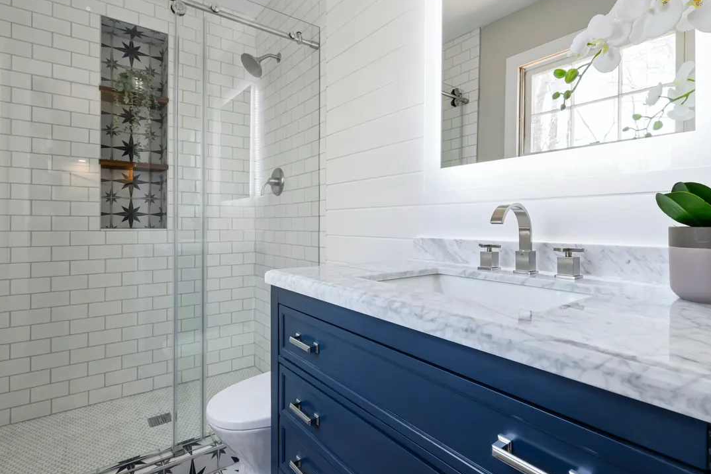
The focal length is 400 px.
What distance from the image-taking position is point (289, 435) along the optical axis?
1151 mm

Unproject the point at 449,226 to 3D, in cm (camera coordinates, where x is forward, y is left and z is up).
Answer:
(142, -34, 4)

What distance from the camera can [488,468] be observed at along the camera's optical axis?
0.59 metres

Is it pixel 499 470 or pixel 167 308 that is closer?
pixel 499 470

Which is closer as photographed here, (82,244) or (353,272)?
(353,272)

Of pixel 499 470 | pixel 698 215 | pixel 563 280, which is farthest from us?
pixel 563 280

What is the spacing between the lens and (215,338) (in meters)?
2.21

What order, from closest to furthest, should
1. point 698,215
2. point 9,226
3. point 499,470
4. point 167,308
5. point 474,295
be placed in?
point 499,470, point 698,215, point 474,295, point 9,226, point 167,308

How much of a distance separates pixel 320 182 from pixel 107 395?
1.78 meters

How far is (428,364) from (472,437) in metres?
0.12

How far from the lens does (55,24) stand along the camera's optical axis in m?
2.16

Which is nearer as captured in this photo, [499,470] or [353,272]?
[499,470]

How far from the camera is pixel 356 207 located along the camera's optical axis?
1.90 meters

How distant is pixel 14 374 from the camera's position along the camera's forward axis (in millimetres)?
2191

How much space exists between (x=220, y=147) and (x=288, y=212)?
1.69 ft

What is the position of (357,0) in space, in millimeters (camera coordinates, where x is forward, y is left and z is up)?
(1884, -8, 1149)

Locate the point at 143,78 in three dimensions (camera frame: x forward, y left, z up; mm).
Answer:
(2390, 1269, 958)

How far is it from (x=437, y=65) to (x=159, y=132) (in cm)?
169

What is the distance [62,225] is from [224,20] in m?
1.45

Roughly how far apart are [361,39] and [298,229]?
106 cm

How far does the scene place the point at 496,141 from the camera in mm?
1315

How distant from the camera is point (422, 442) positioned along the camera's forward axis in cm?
69

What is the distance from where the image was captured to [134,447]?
6.51ft
